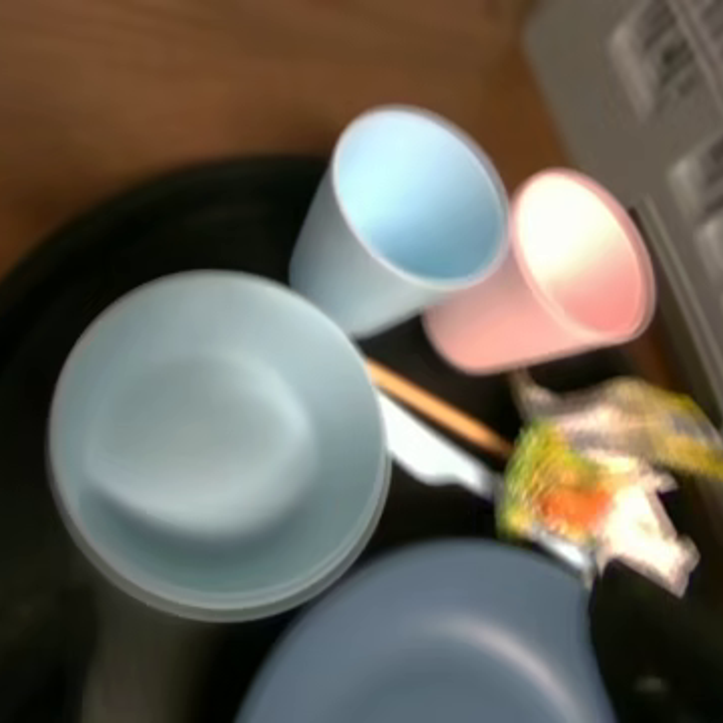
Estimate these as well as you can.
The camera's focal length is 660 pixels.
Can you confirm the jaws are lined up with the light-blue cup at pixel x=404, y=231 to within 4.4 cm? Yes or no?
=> yes
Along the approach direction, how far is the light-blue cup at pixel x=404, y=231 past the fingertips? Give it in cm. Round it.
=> 22 cm
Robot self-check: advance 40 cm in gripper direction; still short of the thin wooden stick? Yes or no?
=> no
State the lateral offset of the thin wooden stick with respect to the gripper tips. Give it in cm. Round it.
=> right 5 cm
